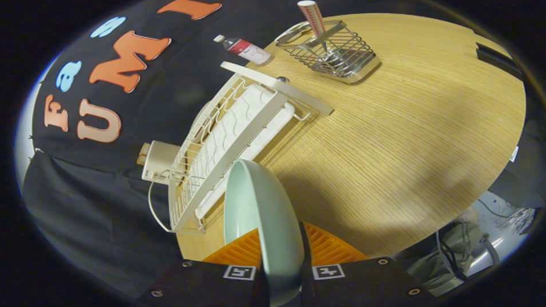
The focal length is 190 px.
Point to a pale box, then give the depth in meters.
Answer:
(157, 161), 0.544 meters

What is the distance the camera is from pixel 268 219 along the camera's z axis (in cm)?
9.4

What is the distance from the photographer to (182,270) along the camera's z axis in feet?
0.204

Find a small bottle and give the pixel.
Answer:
(246,48)

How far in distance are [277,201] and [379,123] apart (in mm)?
152

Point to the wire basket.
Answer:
(335, 52)

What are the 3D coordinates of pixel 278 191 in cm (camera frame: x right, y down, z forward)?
(0.4, 2.8, 11.5)

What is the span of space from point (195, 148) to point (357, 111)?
538 mm

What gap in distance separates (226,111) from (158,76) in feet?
1.268

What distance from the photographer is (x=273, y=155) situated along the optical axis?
0.927 ft

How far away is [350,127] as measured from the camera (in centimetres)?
20.3

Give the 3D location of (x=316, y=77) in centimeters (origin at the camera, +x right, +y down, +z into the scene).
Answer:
(7.2, -15.1, 28.9)

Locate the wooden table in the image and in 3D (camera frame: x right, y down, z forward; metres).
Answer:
(411, 137), at (0.136, -0.020, 0.146)

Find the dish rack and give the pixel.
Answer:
(228,143)

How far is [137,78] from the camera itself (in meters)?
0.530

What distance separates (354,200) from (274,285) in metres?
0.127

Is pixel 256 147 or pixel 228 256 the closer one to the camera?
pixel 228 256

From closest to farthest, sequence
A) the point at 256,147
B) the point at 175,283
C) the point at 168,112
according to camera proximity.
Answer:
the point at 175,283, the point at 256,147, the point at 168,112

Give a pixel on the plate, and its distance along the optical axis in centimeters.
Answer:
(264,216), 9.4 centimeters

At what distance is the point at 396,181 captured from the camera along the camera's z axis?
0.143m

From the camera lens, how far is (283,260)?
7.9 centimetres

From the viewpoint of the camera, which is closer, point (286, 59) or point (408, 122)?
point (408, 122)

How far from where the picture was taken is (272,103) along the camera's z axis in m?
0.196
